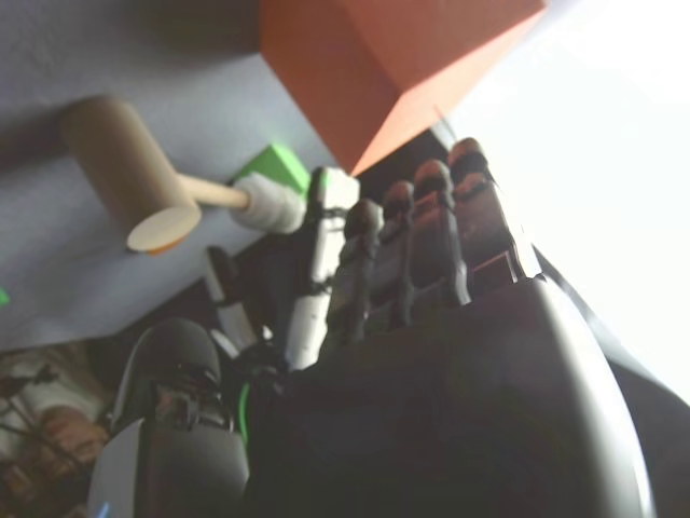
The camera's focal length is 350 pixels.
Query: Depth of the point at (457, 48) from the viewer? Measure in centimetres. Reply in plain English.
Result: From the viewpoint of this photo, the point at (457, 48) is 16.8 centimetres away.
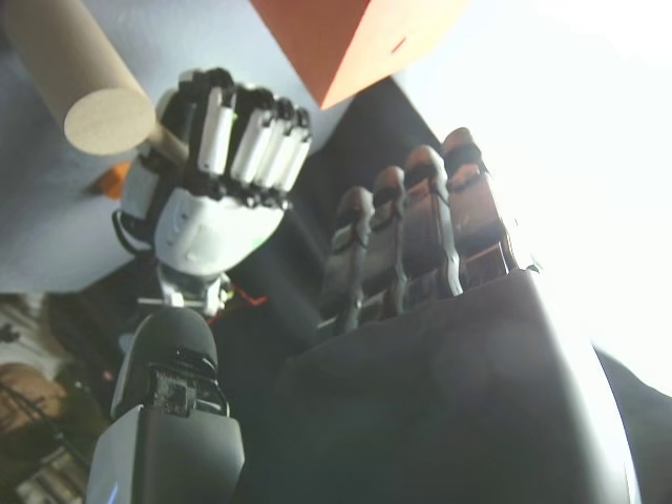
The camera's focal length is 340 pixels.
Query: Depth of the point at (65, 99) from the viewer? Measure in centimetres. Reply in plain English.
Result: From the viewpoint of this photo, the point at (65, 99) is 14.1 centimetres away.
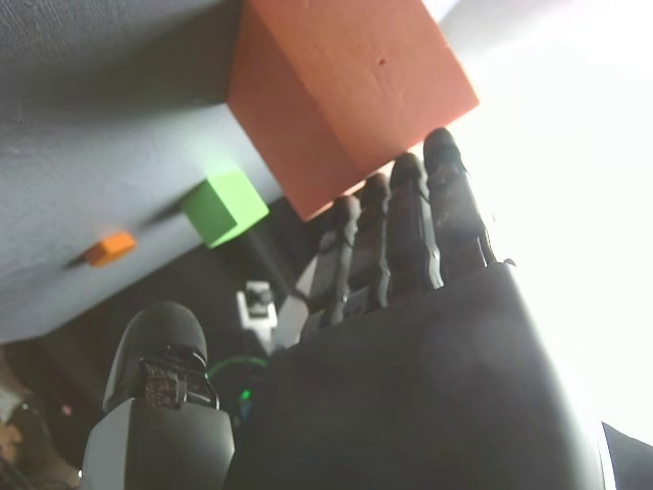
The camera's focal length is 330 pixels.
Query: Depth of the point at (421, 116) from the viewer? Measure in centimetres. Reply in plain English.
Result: From the viewpoint of this photo, the point at (421, 116) is 18.6 centimetres away.
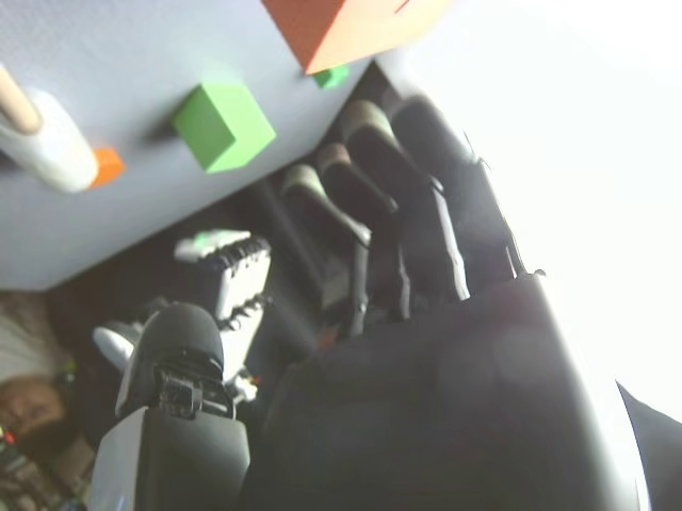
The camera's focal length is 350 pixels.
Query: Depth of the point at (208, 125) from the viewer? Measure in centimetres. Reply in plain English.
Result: From the viewpoint of this photo, the point at (208, 125) is 35.8 centimetres away.
